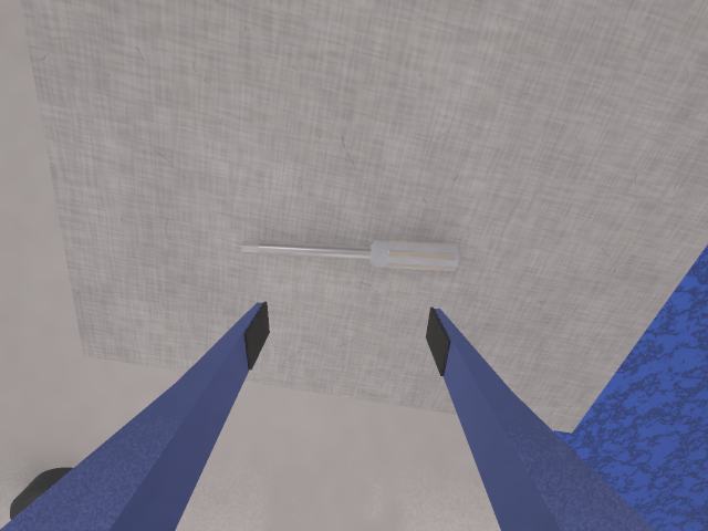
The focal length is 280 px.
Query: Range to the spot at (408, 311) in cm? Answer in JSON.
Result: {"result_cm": 18.9}
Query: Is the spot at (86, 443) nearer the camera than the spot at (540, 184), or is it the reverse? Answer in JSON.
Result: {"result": "spot at (540, 184)"}
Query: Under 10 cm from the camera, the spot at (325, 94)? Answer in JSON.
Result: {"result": false}
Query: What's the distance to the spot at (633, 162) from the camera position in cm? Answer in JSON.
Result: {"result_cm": 15.4}
